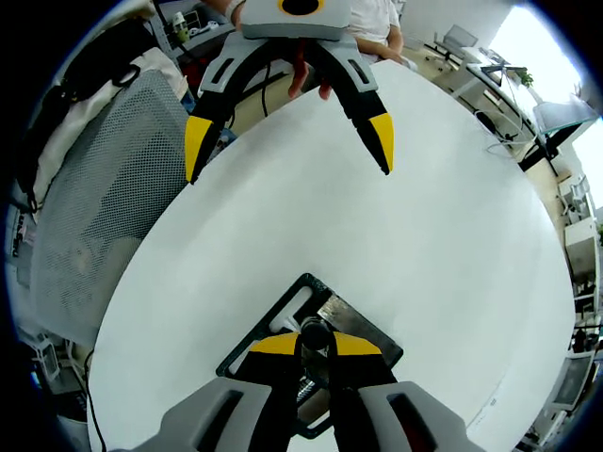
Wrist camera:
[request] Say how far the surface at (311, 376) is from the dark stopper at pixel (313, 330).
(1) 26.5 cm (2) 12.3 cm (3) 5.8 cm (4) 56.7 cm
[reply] (3)
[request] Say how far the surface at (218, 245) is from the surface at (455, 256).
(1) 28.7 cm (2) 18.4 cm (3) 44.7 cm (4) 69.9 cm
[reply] (1)
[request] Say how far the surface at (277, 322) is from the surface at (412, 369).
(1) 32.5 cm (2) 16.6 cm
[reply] (2)
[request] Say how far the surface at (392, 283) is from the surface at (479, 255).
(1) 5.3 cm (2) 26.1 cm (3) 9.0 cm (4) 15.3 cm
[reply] (4)
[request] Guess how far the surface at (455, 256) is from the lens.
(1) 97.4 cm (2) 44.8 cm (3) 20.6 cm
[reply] (3)
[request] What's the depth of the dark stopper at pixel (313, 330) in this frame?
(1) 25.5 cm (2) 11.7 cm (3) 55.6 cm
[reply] (2)
